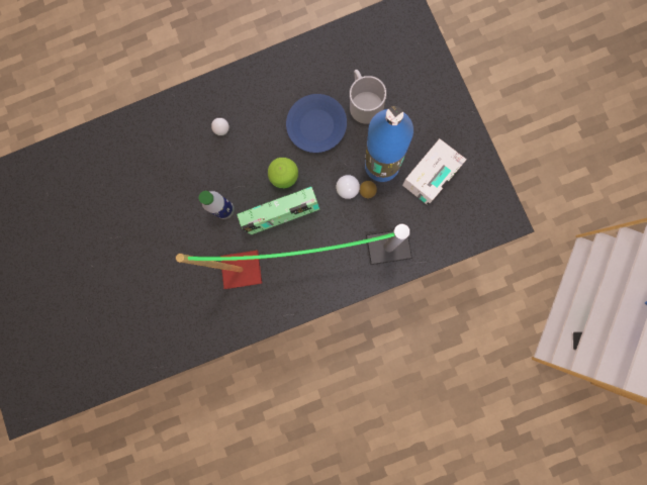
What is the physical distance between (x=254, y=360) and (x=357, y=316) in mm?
485

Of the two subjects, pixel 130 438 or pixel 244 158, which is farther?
pixel 130 438

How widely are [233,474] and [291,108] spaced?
1538 millimetres

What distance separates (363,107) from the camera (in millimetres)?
1094

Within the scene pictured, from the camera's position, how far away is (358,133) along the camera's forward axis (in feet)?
3.58

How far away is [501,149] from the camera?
1.90 m

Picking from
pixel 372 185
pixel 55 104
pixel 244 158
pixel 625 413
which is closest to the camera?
pixel 372 185

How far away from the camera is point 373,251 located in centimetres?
104.0

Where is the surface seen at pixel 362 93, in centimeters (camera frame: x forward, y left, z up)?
(109.8, -9.9, 38.0)

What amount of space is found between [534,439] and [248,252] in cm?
148.2

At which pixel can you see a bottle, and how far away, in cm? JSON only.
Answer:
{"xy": [216, 204], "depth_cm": 97.4}

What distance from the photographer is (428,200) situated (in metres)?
1.02

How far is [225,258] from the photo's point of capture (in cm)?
78.2

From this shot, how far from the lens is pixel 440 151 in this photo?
100.9 cm

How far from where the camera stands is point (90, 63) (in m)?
2.07

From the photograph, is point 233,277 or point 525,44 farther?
point 525,44

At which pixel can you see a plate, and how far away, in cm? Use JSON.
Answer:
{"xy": [316, 122], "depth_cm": 109.7}

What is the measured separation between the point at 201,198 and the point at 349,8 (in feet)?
4.99

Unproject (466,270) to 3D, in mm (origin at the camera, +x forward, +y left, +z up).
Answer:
(1853, -616, -120)

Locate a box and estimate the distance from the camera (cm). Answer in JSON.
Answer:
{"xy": [278, 211], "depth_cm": 98.6}
